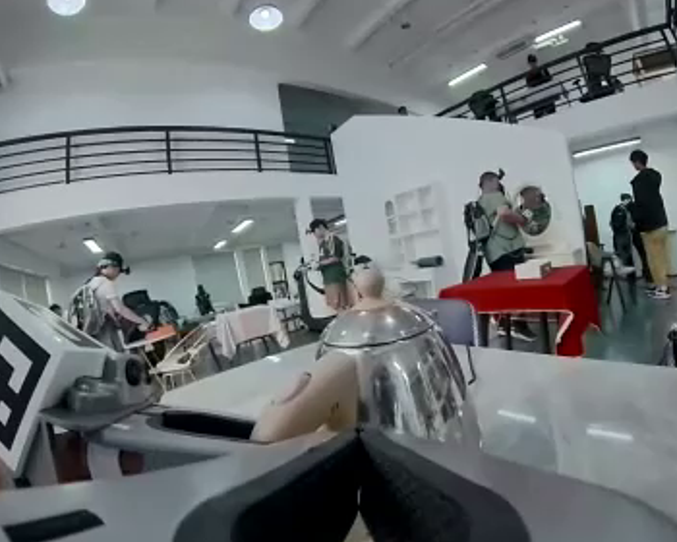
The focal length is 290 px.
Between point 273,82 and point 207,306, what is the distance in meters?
5.065

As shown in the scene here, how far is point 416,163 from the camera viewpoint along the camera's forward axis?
3982 mm

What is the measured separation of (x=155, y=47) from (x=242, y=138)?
236.0 cm

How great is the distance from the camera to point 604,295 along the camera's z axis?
2.934m

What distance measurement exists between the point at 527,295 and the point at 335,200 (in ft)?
15.133

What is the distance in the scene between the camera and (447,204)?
3674 millimetres

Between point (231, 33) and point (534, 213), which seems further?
point (231, 33)

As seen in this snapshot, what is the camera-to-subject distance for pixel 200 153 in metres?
4.397

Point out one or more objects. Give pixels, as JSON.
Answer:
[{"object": "shiny steel kettle", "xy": [407, 357]}]

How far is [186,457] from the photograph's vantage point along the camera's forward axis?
0.382 feet

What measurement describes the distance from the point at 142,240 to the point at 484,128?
631.2 cm

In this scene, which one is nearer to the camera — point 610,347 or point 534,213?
point 610,347

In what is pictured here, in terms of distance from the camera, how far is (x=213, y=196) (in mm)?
4346

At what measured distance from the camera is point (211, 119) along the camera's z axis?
4.502 meters

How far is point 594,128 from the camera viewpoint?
120.23 inches

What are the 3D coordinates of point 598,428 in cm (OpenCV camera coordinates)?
(32.0, 19.5, 25.5)

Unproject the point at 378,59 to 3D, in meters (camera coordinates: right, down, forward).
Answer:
(0.880, -5.039, 6.058)

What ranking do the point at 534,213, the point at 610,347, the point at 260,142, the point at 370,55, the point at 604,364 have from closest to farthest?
the point at 604,364 < the point at 610,347 < the point at 534,213 < the point at 260,142 < the point at 370,55
